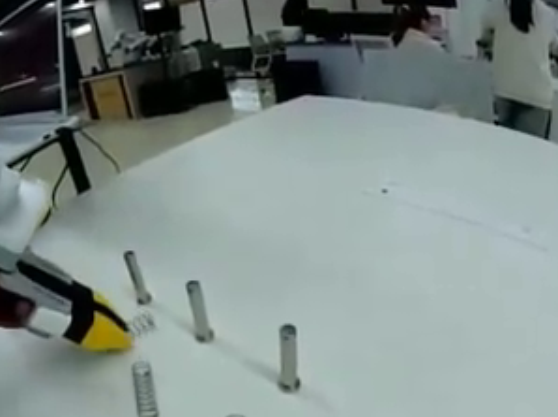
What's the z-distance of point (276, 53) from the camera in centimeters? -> 505.3 cm.
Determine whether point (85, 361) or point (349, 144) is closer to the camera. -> Point (85, 361).
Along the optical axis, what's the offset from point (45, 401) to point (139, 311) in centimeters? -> 10.4 cm.
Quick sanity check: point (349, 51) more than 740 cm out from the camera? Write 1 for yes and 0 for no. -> 0
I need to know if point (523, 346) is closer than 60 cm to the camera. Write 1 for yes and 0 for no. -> 1
